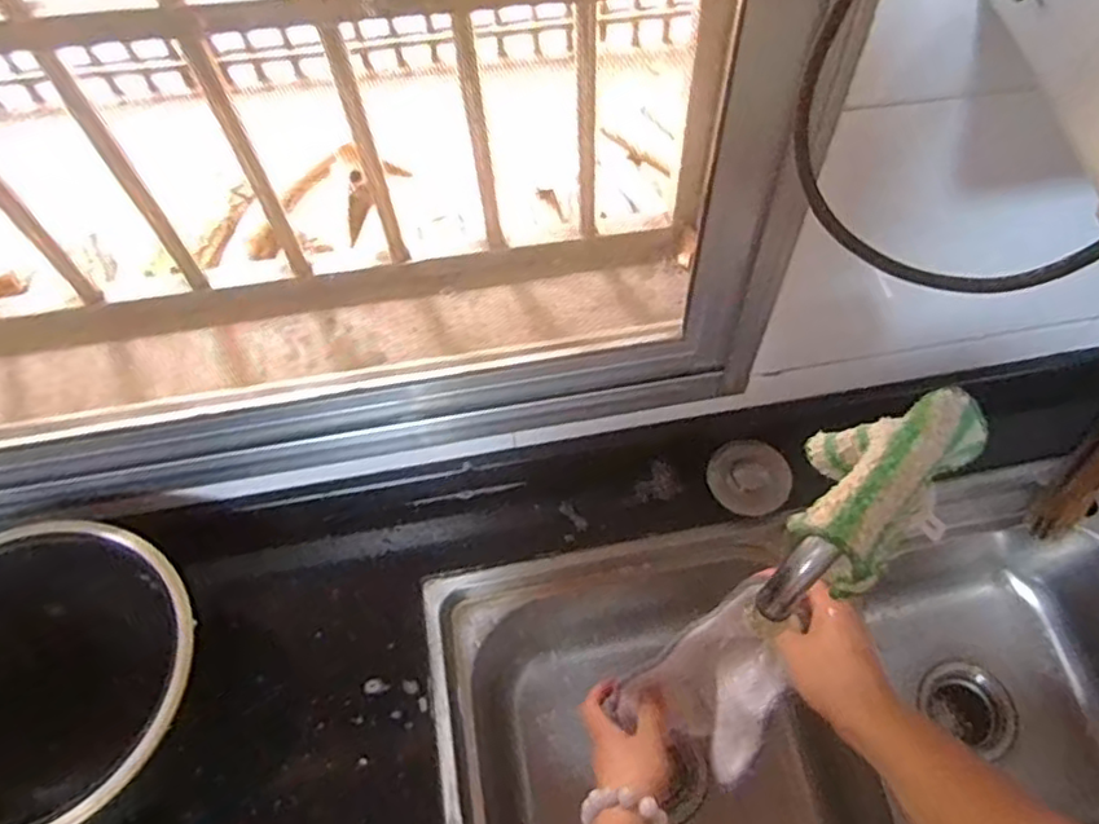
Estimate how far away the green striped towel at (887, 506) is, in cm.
44.7
